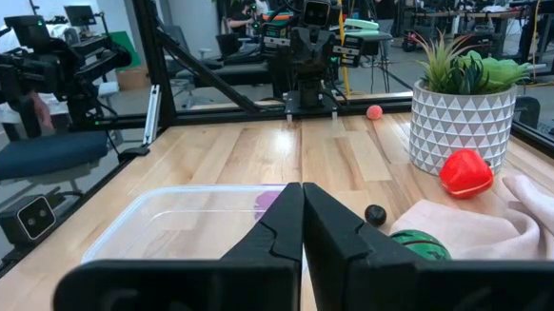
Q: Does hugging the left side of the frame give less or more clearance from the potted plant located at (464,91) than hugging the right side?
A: More.
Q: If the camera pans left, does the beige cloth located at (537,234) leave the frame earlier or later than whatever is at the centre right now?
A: Earlier.
